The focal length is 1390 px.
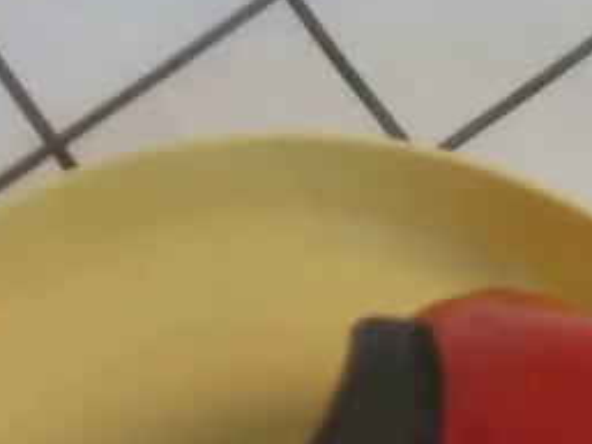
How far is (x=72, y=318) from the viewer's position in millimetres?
228

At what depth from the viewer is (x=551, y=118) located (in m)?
0.236

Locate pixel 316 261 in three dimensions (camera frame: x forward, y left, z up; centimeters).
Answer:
(22.8, -0.3, -0.6)

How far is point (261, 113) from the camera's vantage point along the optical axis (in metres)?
0.239

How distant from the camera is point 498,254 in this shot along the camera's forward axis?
0.223 meters

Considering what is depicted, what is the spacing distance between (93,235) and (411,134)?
2.21 inches

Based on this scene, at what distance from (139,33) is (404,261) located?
0.062 meters

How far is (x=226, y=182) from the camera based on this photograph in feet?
0.738

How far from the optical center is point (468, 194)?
22.0cm

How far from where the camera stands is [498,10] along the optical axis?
0.240 metres

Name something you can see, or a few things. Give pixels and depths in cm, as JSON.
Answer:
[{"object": "yellow plate", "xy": [67, 369], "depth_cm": 22.8}]

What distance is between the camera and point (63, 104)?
241 mm

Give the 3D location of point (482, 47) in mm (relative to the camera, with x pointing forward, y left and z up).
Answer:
(239, -32, 30)

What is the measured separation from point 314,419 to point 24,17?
3.42 inches

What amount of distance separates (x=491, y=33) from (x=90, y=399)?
0.301 feet
